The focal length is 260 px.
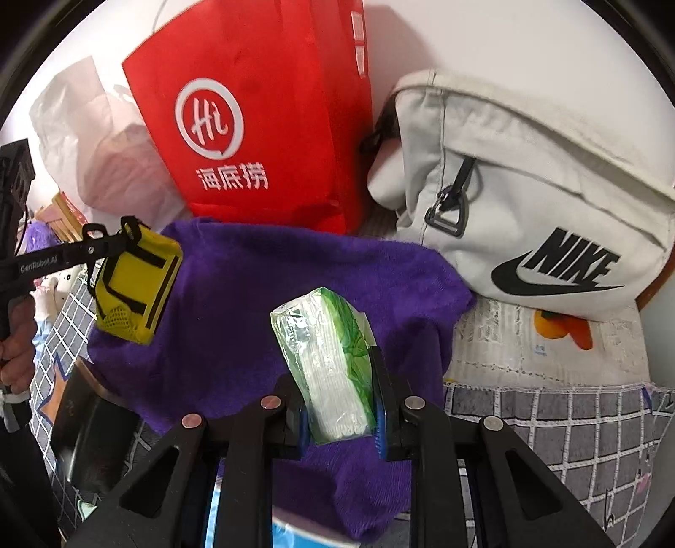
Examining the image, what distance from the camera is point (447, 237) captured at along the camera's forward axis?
18.9 cm

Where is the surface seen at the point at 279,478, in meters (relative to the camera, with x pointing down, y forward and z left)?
(0.129, 0.136, 0.043)

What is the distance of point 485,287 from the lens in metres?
0.200

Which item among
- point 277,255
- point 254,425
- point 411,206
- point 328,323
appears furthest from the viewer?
point 277,255

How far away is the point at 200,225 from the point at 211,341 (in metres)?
0.141

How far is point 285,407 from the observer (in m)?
0.078

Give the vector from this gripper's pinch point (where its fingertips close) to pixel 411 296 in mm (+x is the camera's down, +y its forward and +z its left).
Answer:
(-29, 69, -52)

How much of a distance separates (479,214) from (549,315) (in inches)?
5.30

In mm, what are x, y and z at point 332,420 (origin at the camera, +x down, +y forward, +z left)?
(48, 85, 4)

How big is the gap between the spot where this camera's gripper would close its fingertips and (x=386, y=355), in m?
0.069

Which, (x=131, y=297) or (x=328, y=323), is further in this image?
(x=131, y=297)

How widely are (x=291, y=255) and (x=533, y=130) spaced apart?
23.9 cm

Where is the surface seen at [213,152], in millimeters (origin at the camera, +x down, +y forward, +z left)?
(-129, 201, 123)

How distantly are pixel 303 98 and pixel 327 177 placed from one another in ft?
0.232

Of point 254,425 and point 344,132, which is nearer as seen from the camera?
point 254,425

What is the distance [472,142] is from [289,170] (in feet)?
0.477

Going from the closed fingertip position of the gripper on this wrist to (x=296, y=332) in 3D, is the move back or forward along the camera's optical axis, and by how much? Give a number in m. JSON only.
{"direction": "back", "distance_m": 0.034}

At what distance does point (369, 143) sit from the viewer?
0.739ft

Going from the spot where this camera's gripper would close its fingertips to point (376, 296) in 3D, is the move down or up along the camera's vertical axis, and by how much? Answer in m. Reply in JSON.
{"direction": "up", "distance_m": 0.029}

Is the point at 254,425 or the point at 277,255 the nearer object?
the point at 254,425

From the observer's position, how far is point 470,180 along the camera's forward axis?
0.524 feet

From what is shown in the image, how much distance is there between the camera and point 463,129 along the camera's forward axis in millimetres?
140

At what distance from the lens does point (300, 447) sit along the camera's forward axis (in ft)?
0.218

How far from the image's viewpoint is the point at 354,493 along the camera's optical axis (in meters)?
0.121

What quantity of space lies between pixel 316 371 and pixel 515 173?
171mm

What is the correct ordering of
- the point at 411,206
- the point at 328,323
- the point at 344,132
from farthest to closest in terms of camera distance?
the point at 411,206 → the point at 344,132 → the point at 328,323

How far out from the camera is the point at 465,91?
4.72 inches
